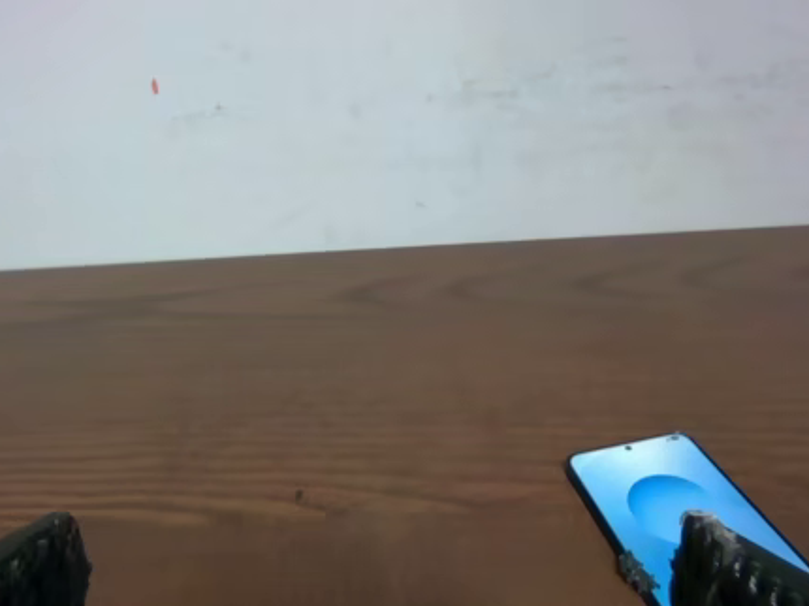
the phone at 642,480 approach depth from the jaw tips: 17.9 centimeters
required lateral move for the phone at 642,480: right
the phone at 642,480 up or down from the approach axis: down
